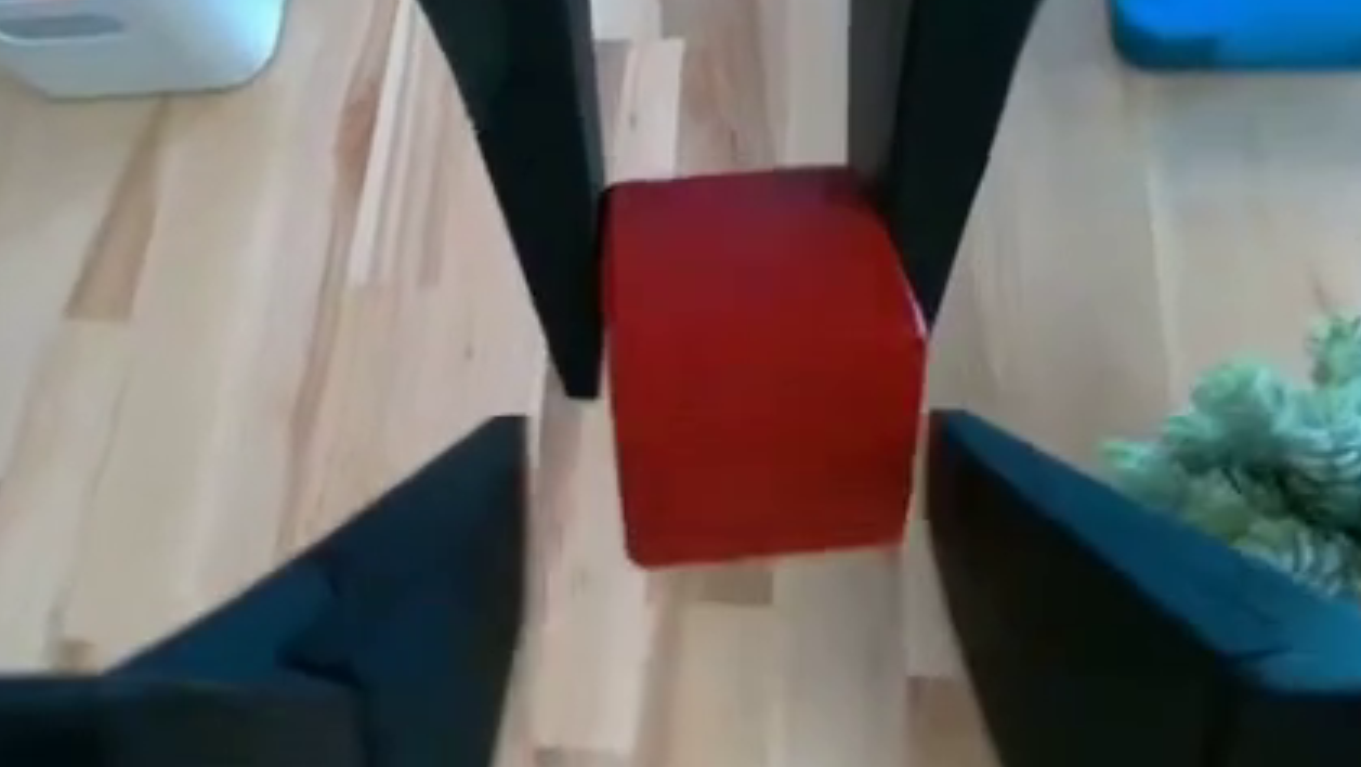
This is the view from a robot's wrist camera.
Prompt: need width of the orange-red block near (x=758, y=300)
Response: The orange-red block near (x=758, y=300): about 3.0cm.

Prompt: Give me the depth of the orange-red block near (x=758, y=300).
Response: It's 10.1cm away.

